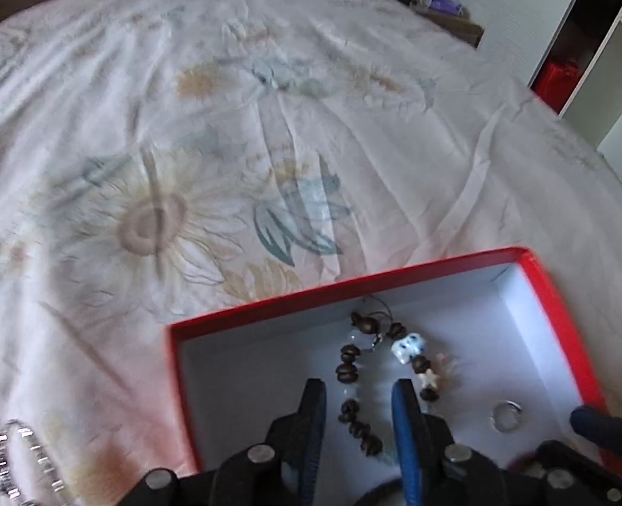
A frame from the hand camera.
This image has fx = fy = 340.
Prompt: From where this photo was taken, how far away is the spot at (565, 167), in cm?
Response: Roughly 28.9 centimetres from the viewpoint.

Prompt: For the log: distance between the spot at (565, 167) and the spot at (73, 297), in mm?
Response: About 447 millimetres apart.

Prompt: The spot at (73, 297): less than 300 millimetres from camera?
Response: Yes

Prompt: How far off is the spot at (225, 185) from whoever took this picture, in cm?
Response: About 22.8 centimetres.

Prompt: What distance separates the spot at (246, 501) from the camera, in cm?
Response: Roughly 5.8 centimetres.

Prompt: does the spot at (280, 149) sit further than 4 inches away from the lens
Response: Yes

